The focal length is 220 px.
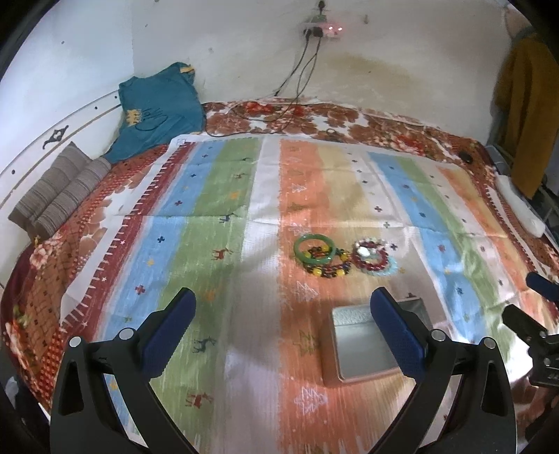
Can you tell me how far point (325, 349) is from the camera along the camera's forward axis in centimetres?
23.9

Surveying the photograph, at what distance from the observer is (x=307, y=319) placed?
0.950 feet

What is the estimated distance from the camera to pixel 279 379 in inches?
8.71

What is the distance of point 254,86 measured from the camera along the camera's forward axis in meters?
0.859

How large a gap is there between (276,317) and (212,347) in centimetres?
10.0

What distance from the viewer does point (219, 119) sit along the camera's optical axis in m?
0.783

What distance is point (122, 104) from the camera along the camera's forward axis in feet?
2.251

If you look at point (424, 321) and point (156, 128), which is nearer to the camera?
point (424, 321)

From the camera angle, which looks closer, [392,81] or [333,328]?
[333,328]

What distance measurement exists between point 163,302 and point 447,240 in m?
0.607

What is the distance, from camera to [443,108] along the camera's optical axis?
2.590ft

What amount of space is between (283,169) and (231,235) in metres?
0.261

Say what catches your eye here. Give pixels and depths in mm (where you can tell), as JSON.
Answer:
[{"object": "red bead bracelet", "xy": [371, 259]}, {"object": "floral bedspread", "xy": [384, 129], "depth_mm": 814}, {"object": "striped mat", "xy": [217, 196], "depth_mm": 469}, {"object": "teal shirt", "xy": [157, 108], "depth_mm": 681}, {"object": "light blue bracelet", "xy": [388, 270]}, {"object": "green bangle", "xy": [313, 249]}]

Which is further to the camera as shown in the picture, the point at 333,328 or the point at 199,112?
the point at 199,112

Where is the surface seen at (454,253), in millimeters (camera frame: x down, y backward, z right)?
(54, -388, 404)

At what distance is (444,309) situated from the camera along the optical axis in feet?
0.904

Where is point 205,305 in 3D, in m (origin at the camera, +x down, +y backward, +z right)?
(0.111, -0.288, -0.114)

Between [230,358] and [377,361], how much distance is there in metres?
0.201
